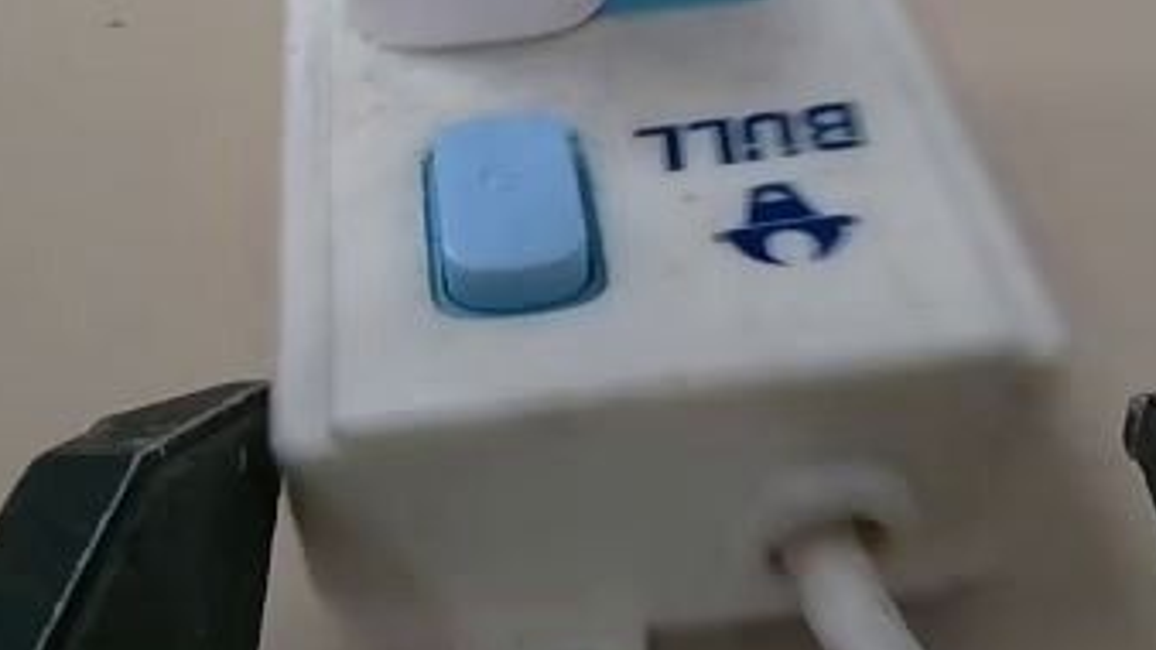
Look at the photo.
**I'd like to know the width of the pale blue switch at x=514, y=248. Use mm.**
Approximately 11 mm.

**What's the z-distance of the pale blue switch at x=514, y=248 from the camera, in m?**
Approximately 0.093 m.

